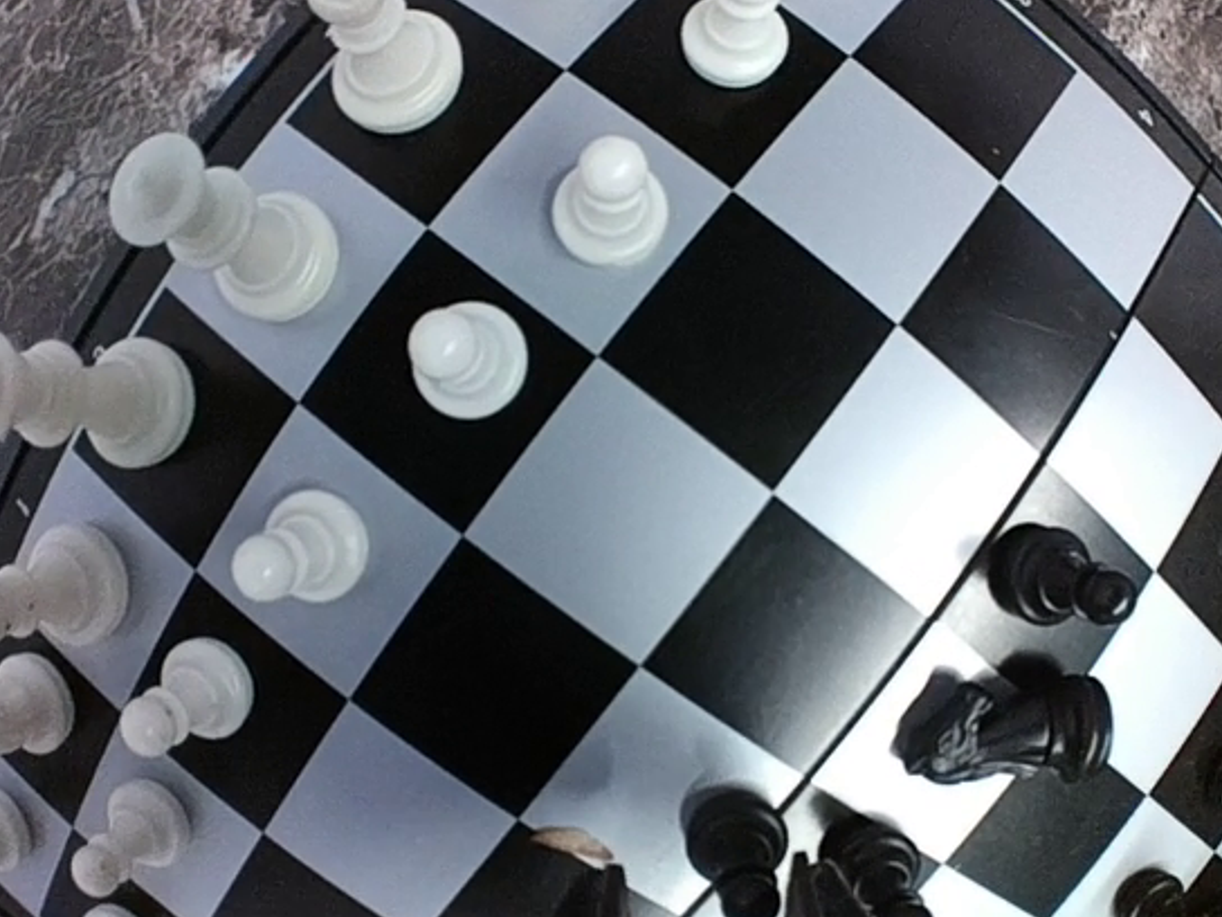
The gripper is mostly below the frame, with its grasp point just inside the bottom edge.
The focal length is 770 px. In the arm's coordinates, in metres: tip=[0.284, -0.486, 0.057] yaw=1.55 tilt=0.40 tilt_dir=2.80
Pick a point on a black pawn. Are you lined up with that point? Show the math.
Black pawn: at (737, 839)
Spot straight below the gripper: (697, 854)
Gap right in the image: about 0.006 m
Gap up in the image: about 0.002 m
Image right, in the arm's axes = (cos(yaw), sin(yaw)) = (cos(1.55), sin(1.55)) = (0.021, 1.000)
Image up, in the arm's axes = (-sin(yaw), cos(yaw)) = (-1.000, 0.021)
Move = gap right * image right + gap up * image up = 0.006 * (0.021, 1.000) + 0.002 * (-1.000, 0.021) = (-0.002, 0.006) m
New position = tip + move = (0.284, -0.486) + (-0.002, 0.006) = (0.282, -0.480) m
Distance to move = sqrt((-0.002)^2 + 0.006^2) = 0.006 m
Lined up (within 0.02 m)? 0.006 < 0.02, so yes
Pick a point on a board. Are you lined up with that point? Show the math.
Board: at (958, 300)
Spot straight below the gripper: (697, 854)
Gap right in the image: about 0.042 m
Gap up in the image: about 0.081 m
Image right, in the arm's axes = (cos(yaw), sin(yaw)) = (cos(1.55), sin(1.55)) = (0.021, 1.000)
Image up, in the arm's axes = (-sin(yaw), cos(yaw)) = (-1.000, 0.021)
Move = gap right * image right + gap up * image up = 0.042 * (0.021, 1.000) + 0.081 * (-1.000, 0.021) = (-0.080, 0.044) m
New position = tip + move = (0.284, -0.486) + (-0.080, 0.044) = (0.204, -0.442) m
Distance to move = sqrt((-0.080)^2 + 0.044^2) = 0.091 m
Lined up (within 0.02 m)? 0.091 >= 0.02, so no
